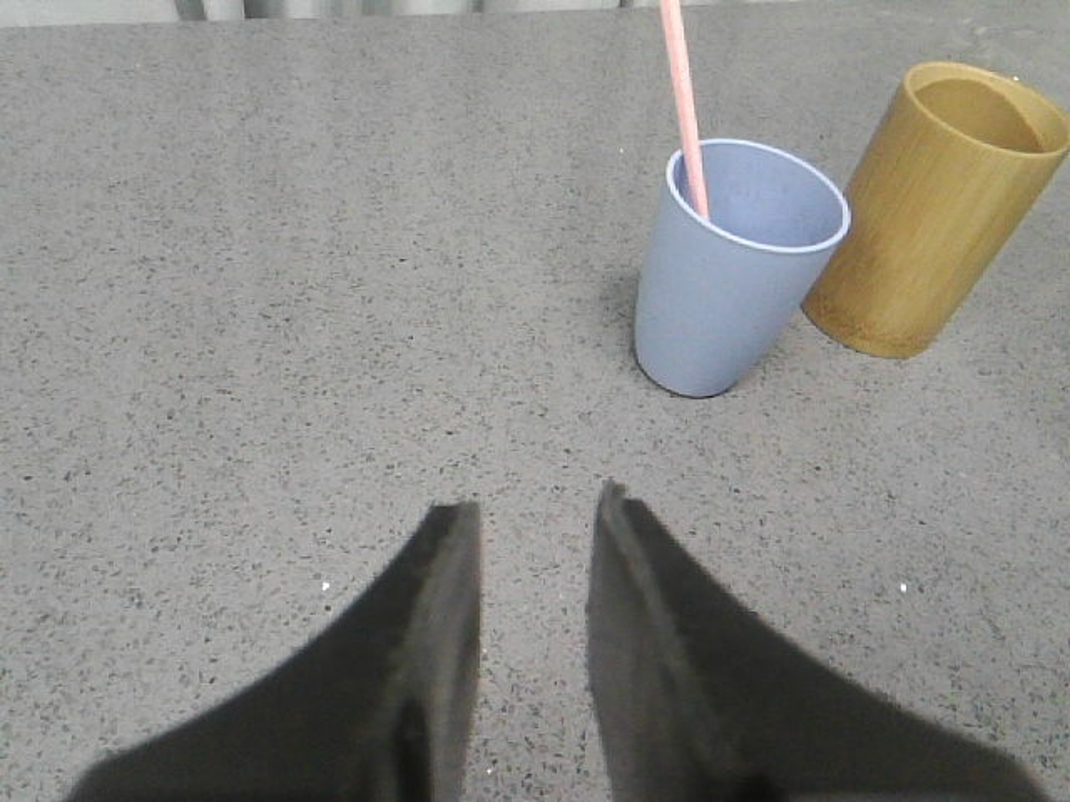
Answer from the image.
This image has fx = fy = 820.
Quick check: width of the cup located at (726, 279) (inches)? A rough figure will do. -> Approx. 3 in.
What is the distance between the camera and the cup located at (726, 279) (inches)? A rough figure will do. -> Approx. 13 in.
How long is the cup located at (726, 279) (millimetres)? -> Approx. 119 mm.
